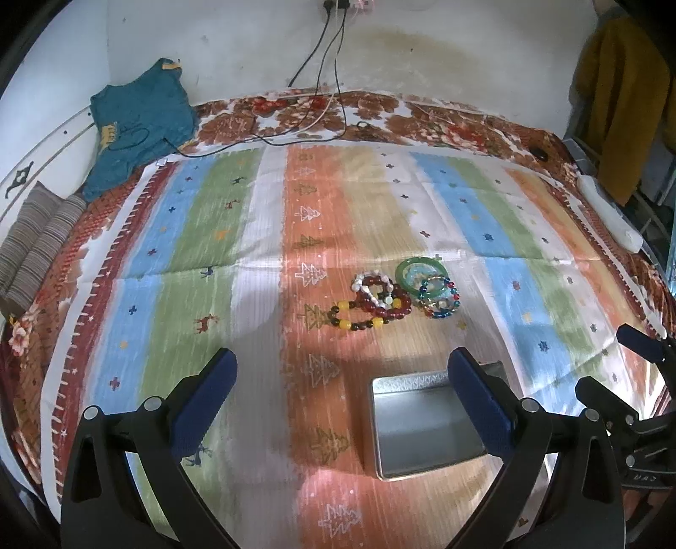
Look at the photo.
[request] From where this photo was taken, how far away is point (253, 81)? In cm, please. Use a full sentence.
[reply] Measured from the camera, point (253, 81) is 70.7 cm away.
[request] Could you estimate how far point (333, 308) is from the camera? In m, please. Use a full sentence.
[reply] The range from the camera to point (333, 308) is 0.317 m.
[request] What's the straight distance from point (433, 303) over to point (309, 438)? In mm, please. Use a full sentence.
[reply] distance from point (433, 303) to point (309, 438) is roughly 226 mm
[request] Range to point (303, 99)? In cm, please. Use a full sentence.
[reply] Relative to the camera, point (303, 99) sits at a depth of 74.6 cm.
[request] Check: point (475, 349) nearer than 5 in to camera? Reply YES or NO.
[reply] NO.
